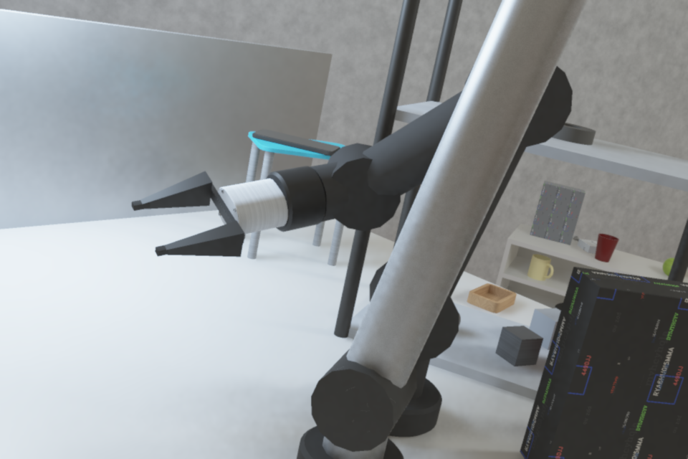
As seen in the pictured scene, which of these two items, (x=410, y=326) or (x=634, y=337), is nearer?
(x=410, y=326)

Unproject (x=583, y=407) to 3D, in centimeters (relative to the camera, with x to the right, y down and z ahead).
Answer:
(25.3, 18.8, 82.5)

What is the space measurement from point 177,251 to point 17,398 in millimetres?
221

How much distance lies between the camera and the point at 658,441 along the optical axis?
85.4 centimetres

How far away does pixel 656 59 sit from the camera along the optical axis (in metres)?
4.112

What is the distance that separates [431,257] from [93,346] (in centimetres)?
48.1

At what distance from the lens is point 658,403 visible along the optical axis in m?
0.839

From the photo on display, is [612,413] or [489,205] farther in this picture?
[612,413]

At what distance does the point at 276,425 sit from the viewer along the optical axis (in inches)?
33.63

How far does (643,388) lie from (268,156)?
72.1 cm

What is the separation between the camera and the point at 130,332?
1.001 meters

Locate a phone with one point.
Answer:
(296,142)

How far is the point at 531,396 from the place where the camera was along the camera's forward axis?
1044 mm

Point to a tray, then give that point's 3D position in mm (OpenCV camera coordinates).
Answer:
[491, 297], at (267, 124, 1409)

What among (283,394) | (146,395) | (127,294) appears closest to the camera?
(146,395)

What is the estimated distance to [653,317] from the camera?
0.805 meters

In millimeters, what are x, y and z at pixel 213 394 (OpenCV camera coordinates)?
(-150, 188, 893)

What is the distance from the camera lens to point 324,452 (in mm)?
756

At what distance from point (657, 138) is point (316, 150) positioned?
3.470m
